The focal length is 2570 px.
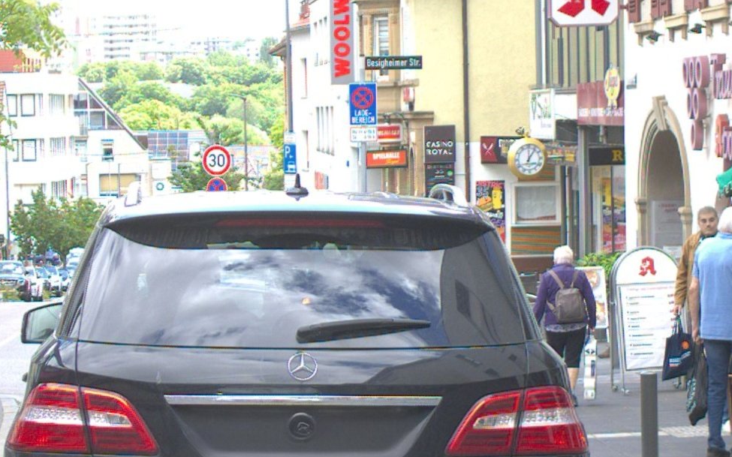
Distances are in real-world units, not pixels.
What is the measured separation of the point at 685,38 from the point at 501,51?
29058 mm

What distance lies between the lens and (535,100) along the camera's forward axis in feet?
185

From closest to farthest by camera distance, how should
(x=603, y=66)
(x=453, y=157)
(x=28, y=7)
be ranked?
(x=28, y=7), (x=603, y=66), (x=453, y=157)

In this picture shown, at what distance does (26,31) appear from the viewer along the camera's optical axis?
23051 millimetres

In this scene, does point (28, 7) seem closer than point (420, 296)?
No

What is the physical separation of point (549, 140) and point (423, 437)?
47.6 m

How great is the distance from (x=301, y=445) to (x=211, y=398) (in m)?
0.30

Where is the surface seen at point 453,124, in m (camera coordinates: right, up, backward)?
(1.90, 2.25, -56.23)

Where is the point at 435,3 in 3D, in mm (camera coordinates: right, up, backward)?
(1499, 4871, -56245)

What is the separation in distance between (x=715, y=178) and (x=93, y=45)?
6.49 m

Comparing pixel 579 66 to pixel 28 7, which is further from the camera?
pixel 579 66

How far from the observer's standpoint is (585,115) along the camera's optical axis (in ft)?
170

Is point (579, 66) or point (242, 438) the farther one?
point (579, 66)

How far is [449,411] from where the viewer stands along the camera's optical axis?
7728mm

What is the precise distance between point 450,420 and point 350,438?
12.1 inches

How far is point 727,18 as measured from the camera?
24.5 meters

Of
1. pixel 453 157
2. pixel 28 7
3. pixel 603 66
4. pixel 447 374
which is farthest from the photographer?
pixel 453 157

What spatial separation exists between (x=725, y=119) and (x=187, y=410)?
1740 cm

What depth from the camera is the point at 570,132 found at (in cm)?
4912

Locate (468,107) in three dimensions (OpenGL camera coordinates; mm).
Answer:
(2216, 2607, -56275)

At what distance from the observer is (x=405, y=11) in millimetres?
59546

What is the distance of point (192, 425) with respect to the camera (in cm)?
770

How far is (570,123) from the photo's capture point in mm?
48711
